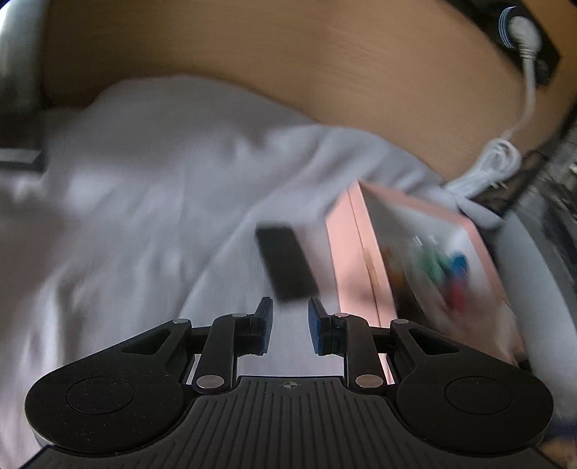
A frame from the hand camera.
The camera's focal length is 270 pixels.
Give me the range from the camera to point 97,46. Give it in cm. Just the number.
16.9

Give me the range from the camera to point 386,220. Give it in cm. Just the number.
29.3

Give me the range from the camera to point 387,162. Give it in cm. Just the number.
29.0

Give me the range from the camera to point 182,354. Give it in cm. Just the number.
7.4

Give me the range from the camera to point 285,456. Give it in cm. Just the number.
4.0

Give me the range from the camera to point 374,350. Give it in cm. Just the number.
7.5

